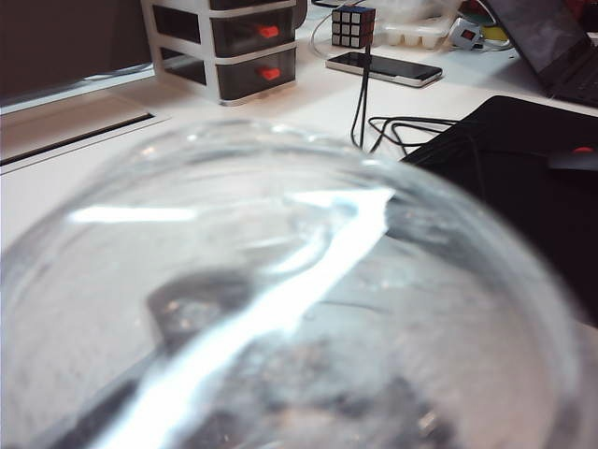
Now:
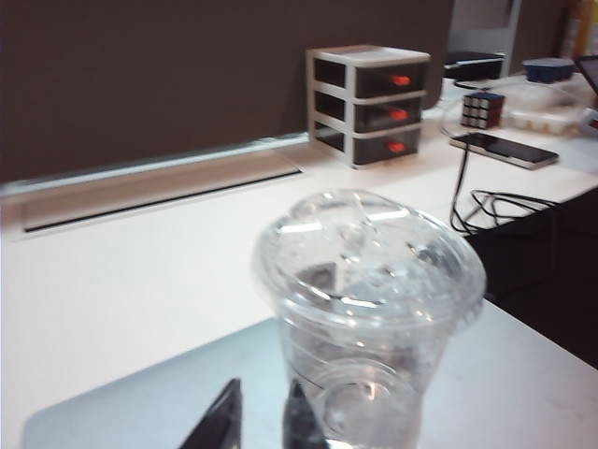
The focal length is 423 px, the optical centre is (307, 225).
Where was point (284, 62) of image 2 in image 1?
out of view
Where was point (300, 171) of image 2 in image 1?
[151, 115]
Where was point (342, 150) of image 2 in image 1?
[203, 82]
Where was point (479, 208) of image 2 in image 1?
[381, 137]
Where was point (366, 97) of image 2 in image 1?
[225, 8]
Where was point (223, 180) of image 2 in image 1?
[40, 139]
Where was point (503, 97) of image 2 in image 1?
[374, 10]
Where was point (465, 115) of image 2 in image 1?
[336, 34]
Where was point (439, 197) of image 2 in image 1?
[333, 130]
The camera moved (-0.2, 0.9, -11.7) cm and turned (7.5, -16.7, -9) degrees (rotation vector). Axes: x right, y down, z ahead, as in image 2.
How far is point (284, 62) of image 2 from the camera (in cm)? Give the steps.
Match in image 1: out of view, so can't triangulate
Depth by eye ≈ 69.3 cm
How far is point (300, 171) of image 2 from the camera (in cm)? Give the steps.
Match in image 1: (151, 115)
Lens distortion: small
Corrected for the turn = (151, 115) rotated by (-7.5, 16.7, 9) degrees = (296, 165)
Parallax in y = 165 - 171 = -6 px, too small to triangulate
Depth by eye ≈ 65.7 cm
